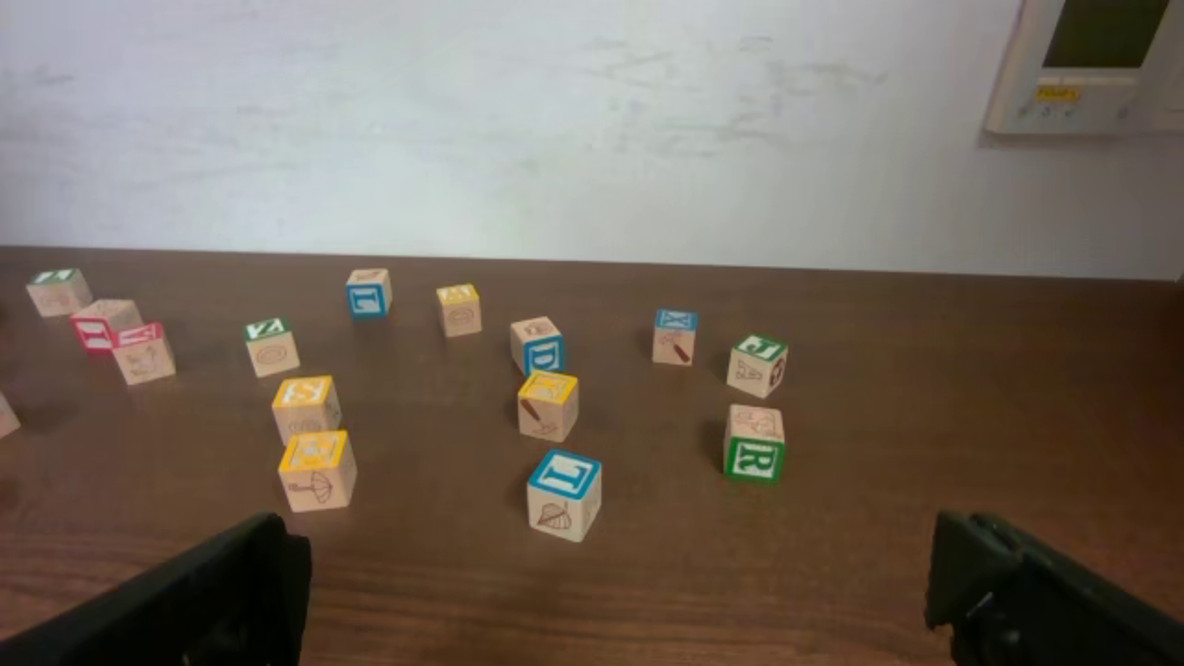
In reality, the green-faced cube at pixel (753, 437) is 3 cm wide.
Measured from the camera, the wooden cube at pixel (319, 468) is 31 cm away.
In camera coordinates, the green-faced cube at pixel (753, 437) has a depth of 34 cm.
